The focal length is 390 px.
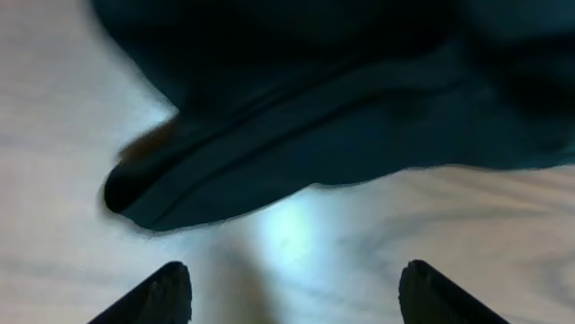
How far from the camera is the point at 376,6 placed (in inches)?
5.57

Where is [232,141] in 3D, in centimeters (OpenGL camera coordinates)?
(-2.3, 0.9, -16.2)

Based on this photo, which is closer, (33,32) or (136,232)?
(33,32)

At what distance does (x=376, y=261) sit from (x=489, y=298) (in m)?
0.08

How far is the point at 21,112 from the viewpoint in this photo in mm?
149

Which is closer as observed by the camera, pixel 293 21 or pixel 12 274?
pixel 293 21

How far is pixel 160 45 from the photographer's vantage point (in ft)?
0.47

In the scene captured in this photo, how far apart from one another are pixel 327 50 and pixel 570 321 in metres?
0.24

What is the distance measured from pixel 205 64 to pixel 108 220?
8.6 cm

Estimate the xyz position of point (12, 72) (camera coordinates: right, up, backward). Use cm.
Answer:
(-10.2, 3.3, -14.2)

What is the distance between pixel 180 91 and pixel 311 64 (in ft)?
0.17

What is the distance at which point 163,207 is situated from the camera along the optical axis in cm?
17.2

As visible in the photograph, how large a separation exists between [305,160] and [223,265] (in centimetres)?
7.0

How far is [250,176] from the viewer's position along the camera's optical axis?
16.9cm

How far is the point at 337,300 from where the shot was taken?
21.4 centimetres

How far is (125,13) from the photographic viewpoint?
0.14 m

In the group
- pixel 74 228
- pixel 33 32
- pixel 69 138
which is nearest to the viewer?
pixel 33 32

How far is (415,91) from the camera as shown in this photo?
0.520ft

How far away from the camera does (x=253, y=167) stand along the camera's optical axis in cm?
16.7

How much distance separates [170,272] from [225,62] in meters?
0.09

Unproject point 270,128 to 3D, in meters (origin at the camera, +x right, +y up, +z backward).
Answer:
(-0.007, 0.014, -0.161)

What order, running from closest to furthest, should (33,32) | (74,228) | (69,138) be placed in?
1. (33,32)
2. (69,138)
3. (74,228)
